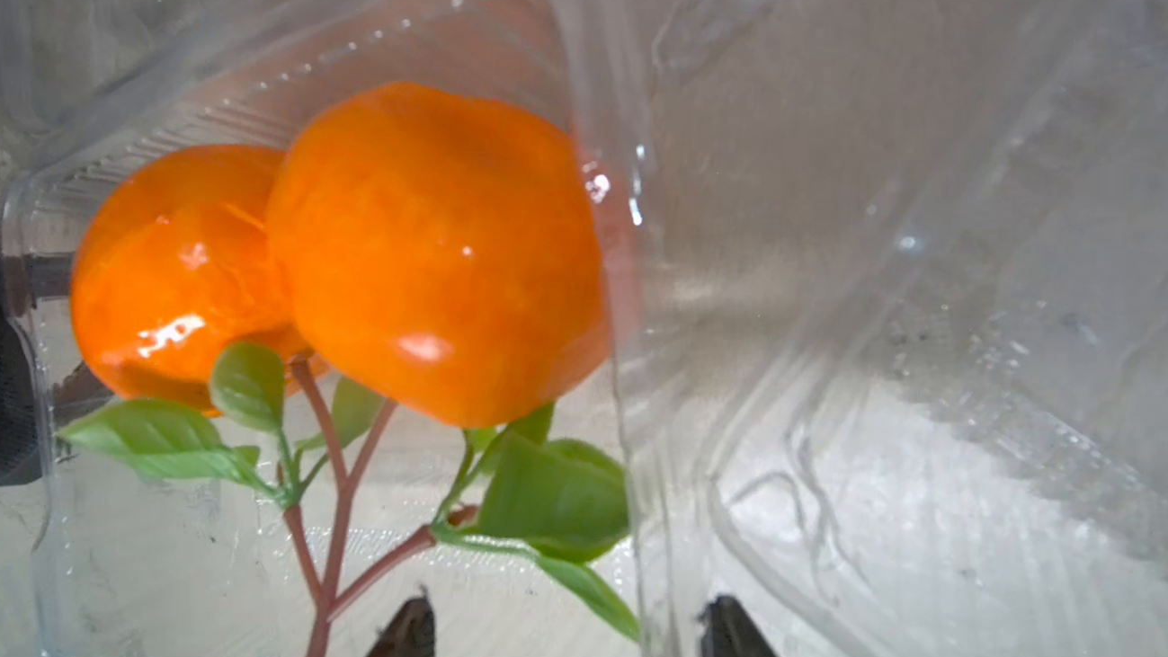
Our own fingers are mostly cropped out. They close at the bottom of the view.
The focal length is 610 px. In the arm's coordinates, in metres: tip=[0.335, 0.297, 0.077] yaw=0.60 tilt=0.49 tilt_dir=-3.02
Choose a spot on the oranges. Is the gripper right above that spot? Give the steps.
Oranges: at (427, 252)
Going straight down, the gripper lands at: (683, 456)
Gap right in the picture ~ -0.027 m
Gap up in the picture ~ 0.056 m
Picture right, in the arm's axes = (cos(yaw), sin(yaw)) = (cos(0.60), sin(0.60)) = (0.825, 0.565)
Picture up, in the arm's axes = (-sin(yaw), cos(yaw)) = (-0.565, 0.825)
Move = gap right * picture right + gap up * picture up = -0.027 * (0.825, 0.565) + 0.056 * (-0.565, 0.825) = (-0.054, 0.031) m
Target = tip + move = (0.335, 0.297) + (-0.054, 0.031) = (0.281, 0.328) m
Length of the move = sqrt((-0.054)**2 + 0.031**2) = 0.062 m
Lined up (within 0.02 m)? 0.062 >= 0.02, so no
